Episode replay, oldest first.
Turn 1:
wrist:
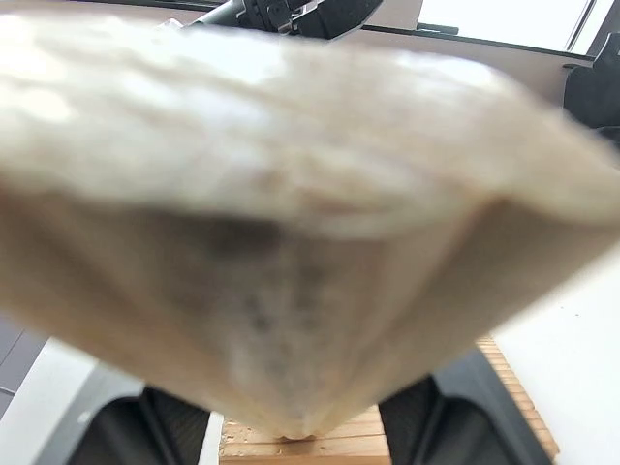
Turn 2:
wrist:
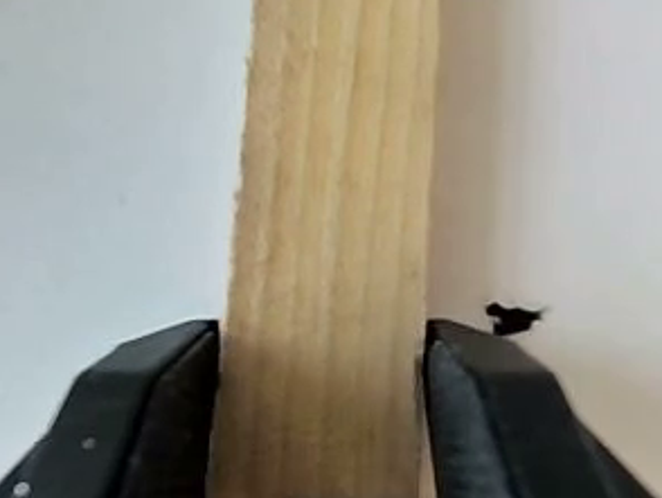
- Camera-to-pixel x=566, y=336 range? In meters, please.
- ~0.108 meters
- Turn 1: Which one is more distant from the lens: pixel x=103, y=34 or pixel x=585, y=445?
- pixel x=585, y=445
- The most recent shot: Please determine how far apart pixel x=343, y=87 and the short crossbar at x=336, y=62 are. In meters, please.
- ~0.004 meters
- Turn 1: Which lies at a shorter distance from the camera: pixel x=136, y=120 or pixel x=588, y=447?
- pixel x=136, y=120
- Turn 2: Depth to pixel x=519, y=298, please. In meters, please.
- ~0.110 meters
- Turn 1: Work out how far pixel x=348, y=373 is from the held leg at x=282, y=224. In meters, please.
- ~0.039 meters
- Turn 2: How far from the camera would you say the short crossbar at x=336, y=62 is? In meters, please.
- ~0.104 meters
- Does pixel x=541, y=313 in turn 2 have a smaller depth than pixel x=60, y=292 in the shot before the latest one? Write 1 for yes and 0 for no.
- 0
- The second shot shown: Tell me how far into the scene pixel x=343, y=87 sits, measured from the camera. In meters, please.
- ~0.103 meters
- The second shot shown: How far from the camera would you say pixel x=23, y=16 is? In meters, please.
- ~0.125 meters
